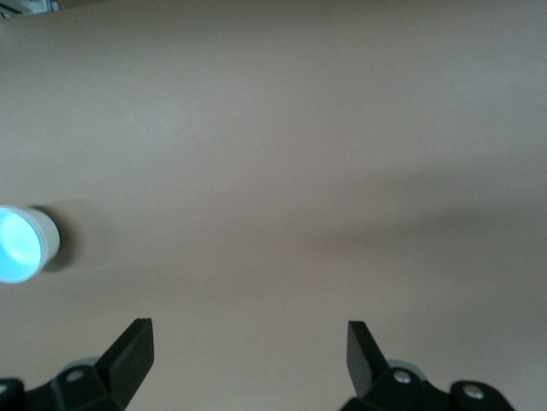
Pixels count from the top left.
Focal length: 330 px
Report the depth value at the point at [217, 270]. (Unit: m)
0.556 m.

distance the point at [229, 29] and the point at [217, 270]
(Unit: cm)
37.5 cm.

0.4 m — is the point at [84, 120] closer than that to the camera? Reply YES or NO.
NO.

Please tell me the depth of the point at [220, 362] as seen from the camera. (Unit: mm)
590 mm.

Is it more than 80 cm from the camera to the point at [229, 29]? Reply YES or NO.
NO.

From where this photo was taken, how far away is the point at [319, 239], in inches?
20.9 in.

